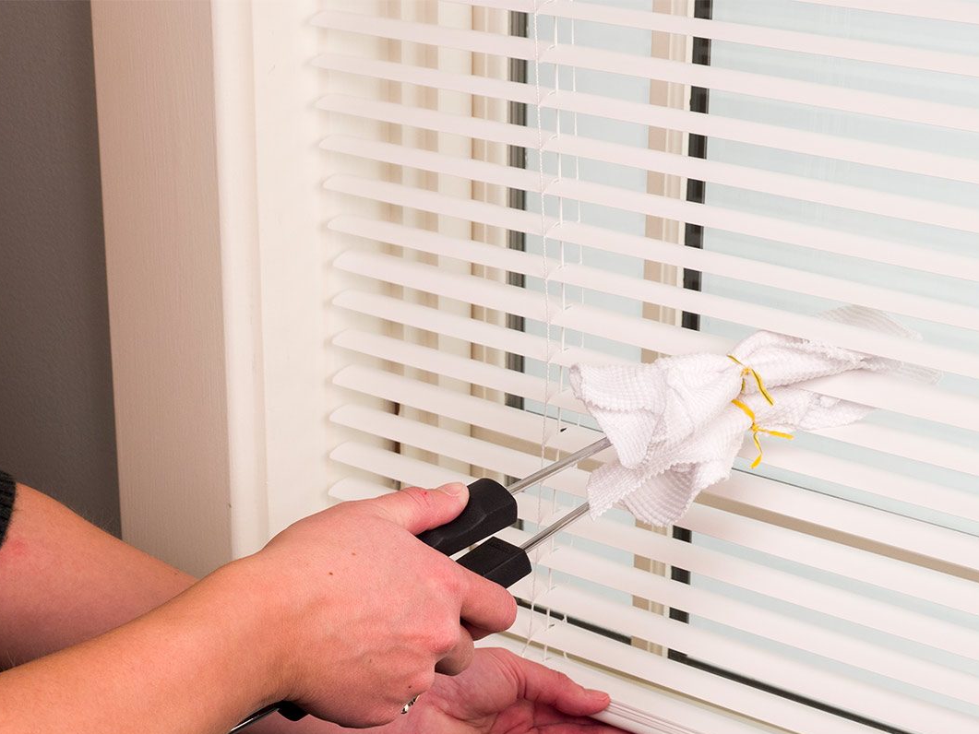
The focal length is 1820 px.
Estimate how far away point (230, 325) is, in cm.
101.2
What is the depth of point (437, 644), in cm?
85.5
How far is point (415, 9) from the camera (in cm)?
100.2
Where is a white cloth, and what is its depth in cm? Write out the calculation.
Pixel: (706, 420)
Opposite edges: (590, 479), (912, 333)
Span in pixels = √((912 - 590)² + (479 - 333)²) = 354 px
Real span ≈ 17.0 cm
Distance = focal length · real span / span in pixels = 1820 · 17.0 / 354 = 87.4 cm
